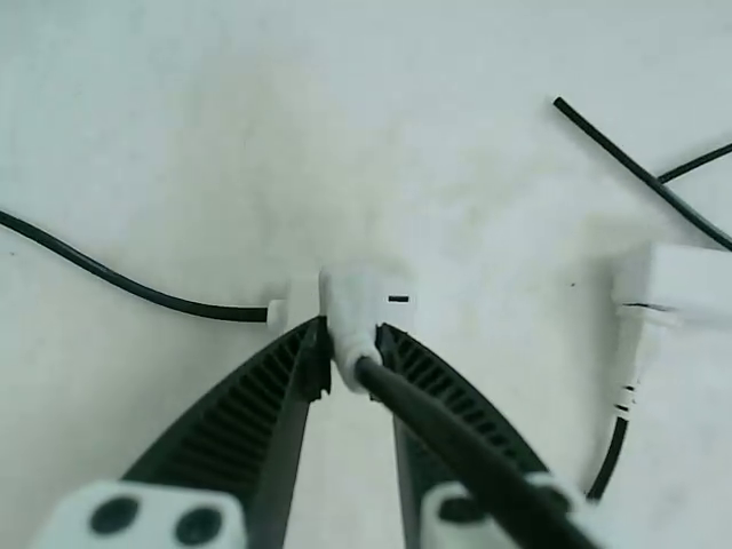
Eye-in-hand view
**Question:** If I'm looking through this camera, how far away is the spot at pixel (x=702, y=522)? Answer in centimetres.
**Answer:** around 17.7 centimetres

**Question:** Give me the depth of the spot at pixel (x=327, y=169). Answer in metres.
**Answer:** around 0.219 metres

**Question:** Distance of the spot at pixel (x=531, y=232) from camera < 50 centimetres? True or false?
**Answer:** true

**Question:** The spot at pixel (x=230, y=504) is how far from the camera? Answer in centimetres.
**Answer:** around 7.5 centimetres

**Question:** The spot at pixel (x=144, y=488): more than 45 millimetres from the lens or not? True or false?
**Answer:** true

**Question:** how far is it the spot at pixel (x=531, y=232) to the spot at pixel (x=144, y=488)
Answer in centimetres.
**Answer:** around 16.9 centimetres

